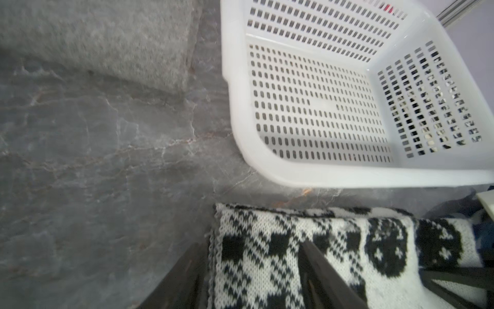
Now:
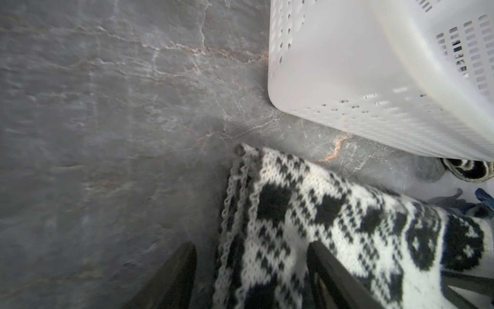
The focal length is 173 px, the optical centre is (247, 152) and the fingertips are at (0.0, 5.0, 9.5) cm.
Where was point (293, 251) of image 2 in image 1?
[254, 279]
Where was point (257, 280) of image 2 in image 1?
[226, 304]
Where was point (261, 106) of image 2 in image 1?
[241, 166]
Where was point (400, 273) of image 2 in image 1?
[362, 283]
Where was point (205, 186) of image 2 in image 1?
[204, 235]
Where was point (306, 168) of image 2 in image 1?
[253, 218]
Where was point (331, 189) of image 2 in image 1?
[277, 228]
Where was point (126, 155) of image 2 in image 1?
[151, 224]
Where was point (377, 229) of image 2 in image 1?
[329, 250]
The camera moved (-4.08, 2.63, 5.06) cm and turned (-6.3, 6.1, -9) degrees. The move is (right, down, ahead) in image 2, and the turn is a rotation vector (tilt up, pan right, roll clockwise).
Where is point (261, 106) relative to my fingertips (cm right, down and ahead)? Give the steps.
In image 1: (241, 166)
Lens distortion: small
Corrected for the turn = (241, 166) rotated by (6.3, -6.1, 9) degrees = (222, 144)
Disparity in x = 222 - 261 = -39 px
Pixels from centre = 222 - 247 = -25 px
Depth = (focal length * move right - pixels from centre * move ahead) / disparity = (173 * (-4.08) - (-25) * 5.06) / (-39) = (-705.84 - (-126.5)) / (-39) = -579.34 / (-39) = 14.9 cm
Right of the camera: about 1.2 cm
Down from the camera: about -3.6 cm
Offset = (right, down, depth) - fingertips = (1.2, -3.6, 14.9) - (0.0, 5.0, 9.5) = (1.2, -8.6, 5.4) cm
Between the fingers? no
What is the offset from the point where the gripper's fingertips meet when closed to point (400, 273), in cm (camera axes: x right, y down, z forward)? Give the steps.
In image 1: (362, 283)
Lens distortion: small
Corrected for the turn = (362, 283) rotated by (6.3, -6.1, 9) degrees = (313, 262)
Disparity in x = 313 - 400 = -87 px
Pixels from centre = 313 - 247 = 66 px
Depth = (focal length * move right - pixels from centre * move ahead) / disparity = (173 * (-4.08) - 66 * 5.06) / (-87) = (-705.84 - 333.96) / (-87) = -1039.8 / (-87) = 12.0 cm
Right of the camera: about 10.7 cm
Down from the camera: about 7.9 cm
Offset = (right, down, depth) - fingertips = (10.7, 7.9, 12.0) - (0.0, 5.0, 9.5) = (10.7, 2.9, 2.5) cm
Between the fingers? no
